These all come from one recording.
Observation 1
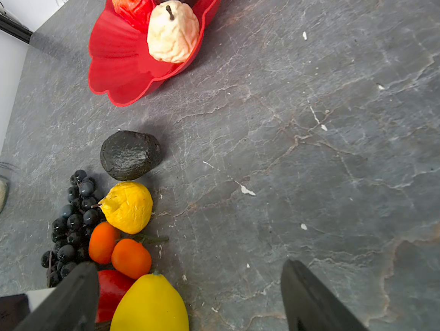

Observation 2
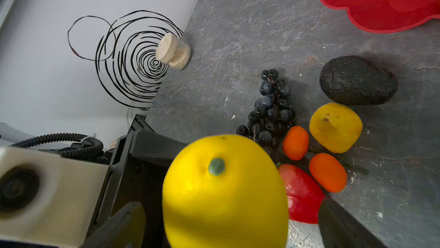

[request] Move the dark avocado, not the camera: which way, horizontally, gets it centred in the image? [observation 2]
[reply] left
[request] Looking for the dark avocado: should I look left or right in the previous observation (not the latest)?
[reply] left
